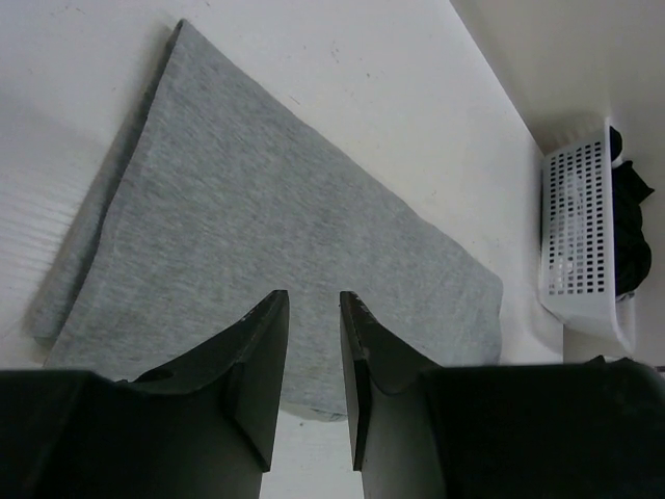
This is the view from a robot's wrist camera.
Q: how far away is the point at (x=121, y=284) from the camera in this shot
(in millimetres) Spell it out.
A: One hundred eighty-four millimetres
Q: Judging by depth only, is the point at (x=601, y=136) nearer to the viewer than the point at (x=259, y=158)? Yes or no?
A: No
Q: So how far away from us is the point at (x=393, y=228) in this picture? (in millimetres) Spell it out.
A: Three hundred forty-three millimetres
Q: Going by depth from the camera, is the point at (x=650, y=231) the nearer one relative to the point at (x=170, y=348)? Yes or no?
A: No
